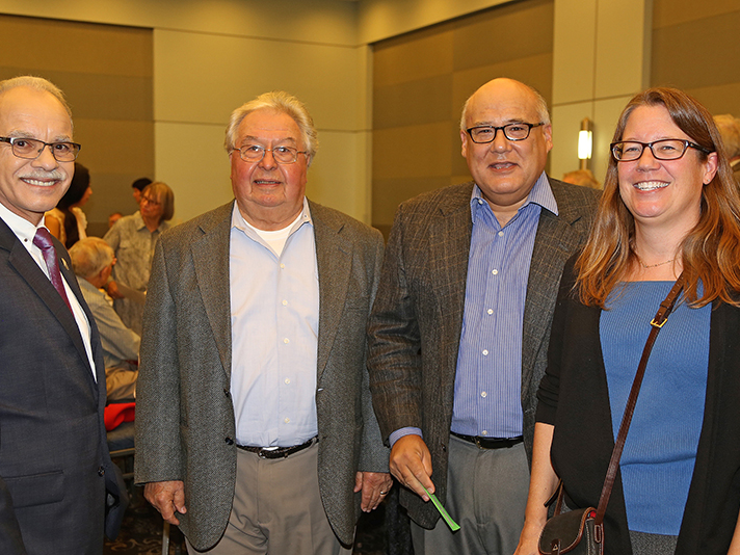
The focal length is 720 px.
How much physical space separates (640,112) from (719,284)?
0.43 metres

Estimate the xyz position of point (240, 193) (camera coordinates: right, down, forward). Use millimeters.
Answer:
(-422, -273, 2327)

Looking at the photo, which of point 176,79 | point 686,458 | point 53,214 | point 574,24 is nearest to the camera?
point 686,458

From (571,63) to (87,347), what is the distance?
7.58 m

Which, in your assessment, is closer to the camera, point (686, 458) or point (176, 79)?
point (686, 458)

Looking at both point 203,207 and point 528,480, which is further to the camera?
point 203,207

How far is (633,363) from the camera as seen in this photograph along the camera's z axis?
5.29 ft

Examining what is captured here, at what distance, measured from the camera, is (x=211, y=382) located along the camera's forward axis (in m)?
2.19

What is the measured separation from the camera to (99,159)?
387 inches

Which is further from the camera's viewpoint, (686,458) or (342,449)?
(342,449)

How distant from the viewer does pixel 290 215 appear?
237 cm

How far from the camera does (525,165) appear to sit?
2.15 meters

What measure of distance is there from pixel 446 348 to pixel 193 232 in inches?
35.3

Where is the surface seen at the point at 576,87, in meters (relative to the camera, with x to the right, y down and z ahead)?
(2.32, -2.14, 8.23)

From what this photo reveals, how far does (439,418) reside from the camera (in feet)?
6.95

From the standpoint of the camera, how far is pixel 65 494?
164 centimetres

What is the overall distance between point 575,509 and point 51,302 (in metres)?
1.29

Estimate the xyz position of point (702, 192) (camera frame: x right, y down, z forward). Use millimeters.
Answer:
(757, -193, 1679)

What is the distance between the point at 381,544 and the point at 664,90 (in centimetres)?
288

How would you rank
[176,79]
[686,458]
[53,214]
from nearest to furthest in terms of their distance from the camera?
[686,458] < [53,214] < [176,79]

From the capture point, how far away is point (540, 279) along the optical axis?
2.08 meters

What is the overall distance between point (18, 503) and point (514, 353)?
1324 millimetres

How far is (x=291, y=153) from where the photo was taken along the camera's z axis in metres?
2.34
